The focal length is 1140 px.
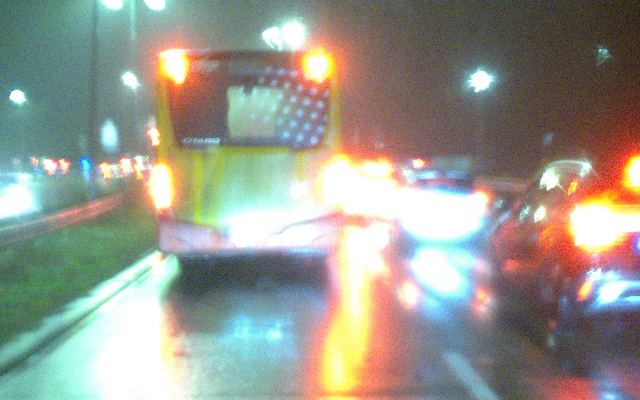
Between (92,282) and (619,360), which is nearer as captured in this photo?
(619,360)

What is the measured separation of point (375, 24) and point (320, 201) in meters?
54.9

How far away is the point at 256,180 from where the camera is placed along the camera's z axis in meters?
15.0

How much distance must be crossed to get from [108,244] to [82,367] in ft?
37.5

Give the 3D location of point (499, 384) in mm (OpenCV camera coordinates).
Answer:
(1275, 1314, 8028)

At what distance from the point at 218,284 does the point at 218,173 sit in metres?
1.45

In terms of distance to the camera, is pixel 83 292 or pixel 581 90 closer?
pixel 83 292

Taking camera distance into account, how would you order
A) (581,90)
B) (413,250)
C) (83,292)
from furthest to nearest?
(581,90), (413,250), (83,292)

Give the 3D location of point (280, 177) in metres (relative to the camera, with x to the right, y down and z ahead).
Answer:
(-0.49, -0.24, 15.03)

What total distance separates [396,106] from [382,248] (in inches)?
1600

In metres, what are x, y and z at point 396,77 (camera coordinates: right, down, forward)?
(4.78, -7.10, 69.10)

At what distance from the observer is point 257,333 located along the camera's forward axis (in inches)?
592

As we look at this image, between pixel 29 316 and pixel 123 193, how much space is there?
1751cm

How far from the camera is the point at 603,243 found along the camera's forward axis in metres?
9.66

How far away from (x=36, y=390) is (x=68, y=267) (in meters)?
9.28

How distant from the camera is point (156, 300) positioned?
43.2ft

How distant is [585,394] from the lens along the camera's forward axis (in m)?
7.73

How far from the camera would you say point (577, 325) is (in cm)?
965

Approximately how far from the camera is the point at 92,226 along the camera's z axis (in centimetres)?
2200

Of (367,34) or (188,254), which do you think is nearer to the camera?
(188,254)

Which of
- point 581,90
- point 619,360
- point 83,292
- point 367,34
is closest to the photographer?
point 619,360

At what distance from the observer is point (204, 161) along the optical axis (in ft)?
49.3

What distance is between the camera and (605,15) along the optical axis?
57879 millimetres
